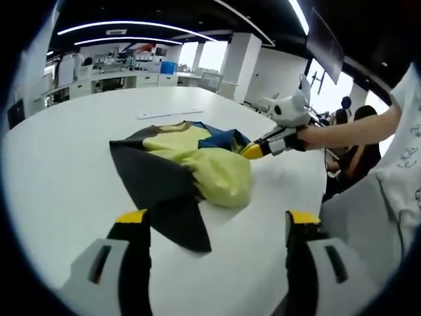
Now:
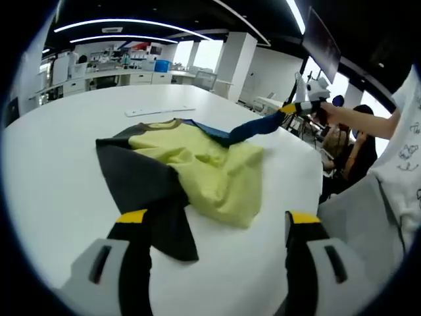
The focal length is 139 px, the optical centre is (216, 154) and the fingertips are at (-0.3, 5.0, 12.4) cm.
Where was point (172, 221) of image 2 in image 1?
[188, 215]
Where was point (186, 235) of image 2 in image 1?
[200, 228]
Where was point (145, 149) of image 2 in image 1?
[159, 151]
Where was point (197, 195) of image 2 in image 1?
[211, 192]
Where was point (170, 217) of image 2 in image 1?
[185, 212]
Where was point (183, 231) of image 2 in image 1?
[197, 224]
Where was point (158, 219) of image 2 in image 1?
[174, 214]
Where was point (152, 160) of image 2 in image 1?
[167, 161]
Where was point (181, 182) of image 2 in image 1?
[195, 181]
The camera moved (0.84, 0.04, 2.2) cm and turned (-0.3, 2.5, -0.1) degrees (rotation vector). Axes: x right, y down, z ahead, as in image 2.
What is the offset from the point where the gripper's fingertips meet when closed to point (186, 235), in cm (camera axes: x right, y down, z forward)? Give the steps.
Match in image 1: (200, 228)
Lens distortion: too large to triangulate
Depth ≈ 15.7 cm
Right of the camera ≈ -3.9 cm
Down from the camera ≈ 10.6 cm
Offset = (right, down, depth) - fingertips = (-3.9, 10.6, 15.7) - (-0.3, 5.0, 12.4) = (-3.6, 5.6, 3.3) cm
Is that point where the fingertips would close? no
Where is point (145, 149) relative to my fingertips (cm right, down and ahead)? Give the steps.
Match in image 1: (159, 151)
Lens distortion: small
Without the rotation = (159, 151) rotated by (0.3, -2.5, 0.1) degrees = (152, 150)
Shift in x = 152 - 145 = 7 px, too small to triangulate
Depth ≈ 24.0 cm
Right of the camera ≈ -13.4 cm
Down from the camera ≈ -0.9 cm
Offset = (right, down, depth) - fingertips = (-13.4, -0.9, 24.0) - (-0.3, 5.0, 12.4) = (-13.1, -5.9, 11.6) cm
Is that point where the fingertips would close? no
